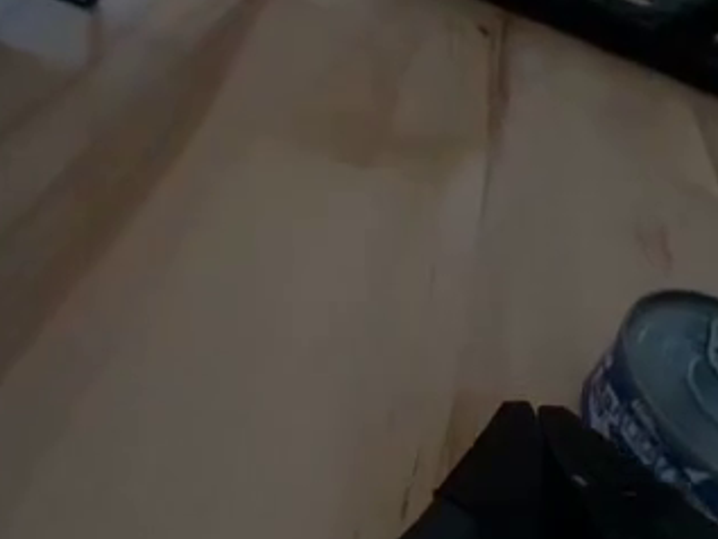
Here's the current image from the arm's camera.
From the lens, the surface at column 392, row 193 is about 29.6 cm away.
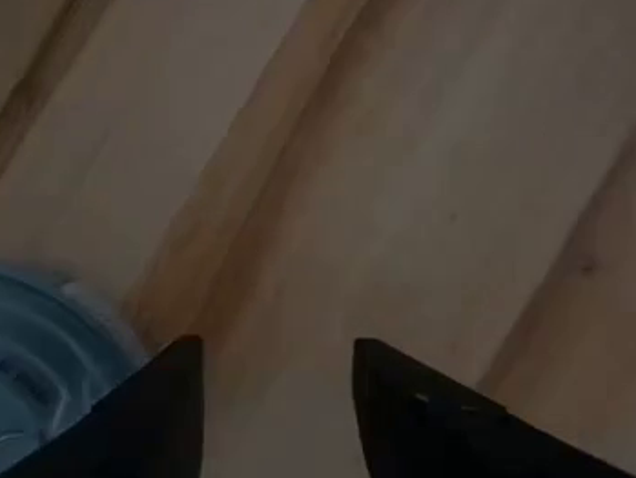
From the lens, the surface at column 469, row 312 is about 16.3 cm away.
